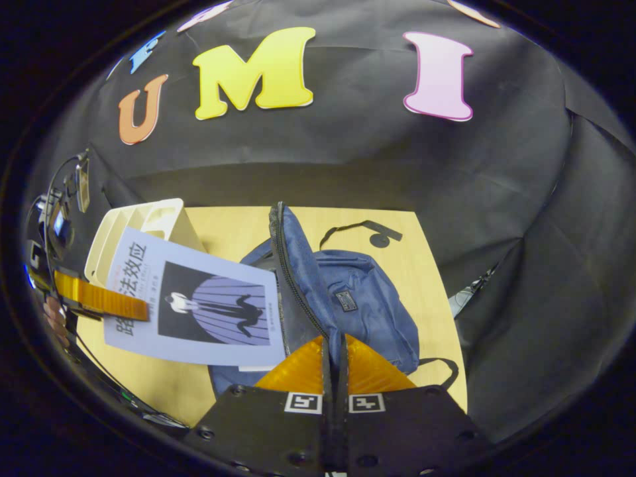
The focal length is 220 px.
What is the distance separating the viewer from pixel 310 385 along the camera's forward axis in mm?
76

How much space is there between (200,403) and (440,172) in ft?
2.692

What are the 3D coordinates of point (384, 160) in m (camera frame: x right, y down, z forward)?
(0.164, -0.228, 0.507)

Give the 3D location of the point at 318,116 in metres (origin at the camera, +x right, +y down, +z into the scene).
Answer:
(-0.003, -0.334, 0.454)

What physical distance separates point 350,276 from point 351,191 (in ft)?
0.998

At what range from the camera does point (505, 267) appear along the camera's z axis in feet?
1.963

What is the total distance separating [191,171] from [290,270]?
0.683 meters

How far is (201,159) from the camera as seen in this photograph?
1.917 feet

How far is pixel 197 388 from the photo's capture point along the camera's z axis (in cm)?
27.5

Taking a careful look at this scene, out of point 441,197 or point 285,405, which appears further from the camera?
point 441,197

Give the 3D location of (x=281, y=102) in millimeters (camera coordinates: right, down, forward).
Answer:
(-95, -386, 440)

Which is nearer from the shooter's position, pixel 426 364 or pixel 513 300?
pixel 426 364

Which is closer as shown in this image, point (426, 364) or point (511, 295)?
point (426, 364)

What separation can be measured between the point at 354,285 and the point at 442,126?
0.460 m

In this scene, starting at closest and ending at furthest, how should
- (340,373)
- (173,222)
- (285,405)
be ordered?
(285,405), (340,373), (173,222)

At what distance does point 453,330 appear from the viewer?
0.359 m

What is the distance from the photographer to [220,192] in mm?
678

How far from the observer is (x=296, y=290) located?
144 mm

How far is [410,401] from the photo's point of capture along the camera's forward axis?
0.175ft

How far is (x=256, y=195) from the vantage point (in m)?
0.672

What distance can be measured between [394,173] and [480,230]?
354 millimetres

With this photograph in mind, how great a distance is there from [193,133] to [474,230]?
0.948 m

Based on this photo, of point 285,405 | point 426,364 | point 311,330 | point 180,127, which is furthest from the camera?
point 180,127
